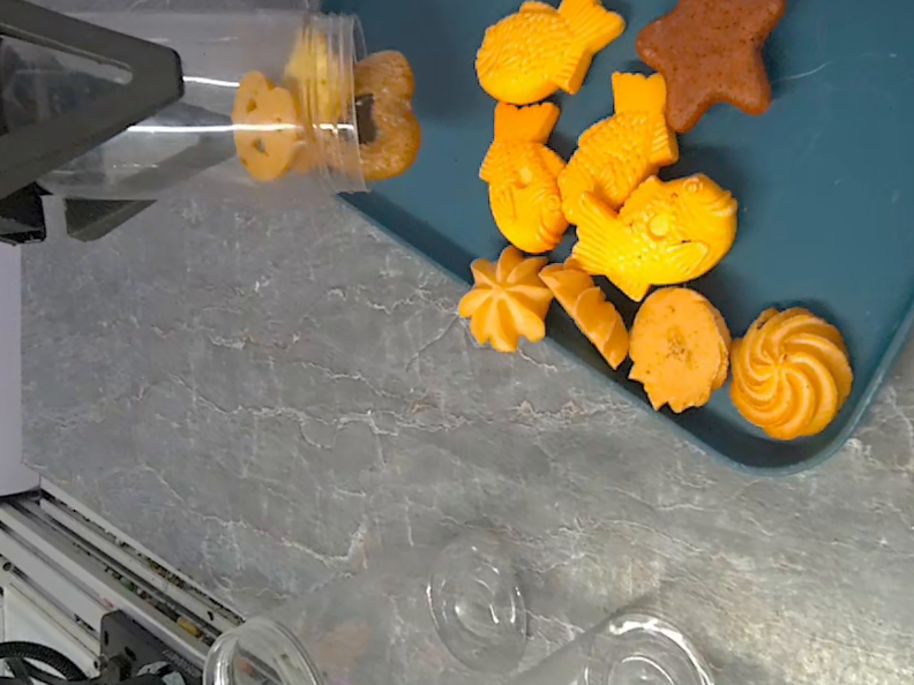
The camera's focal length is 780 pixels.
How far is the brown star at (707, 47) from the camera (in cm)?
27.0
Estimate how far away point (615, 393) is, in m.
0.317
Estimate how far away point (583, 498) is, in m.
0.330
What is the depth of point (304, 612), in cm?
44.4
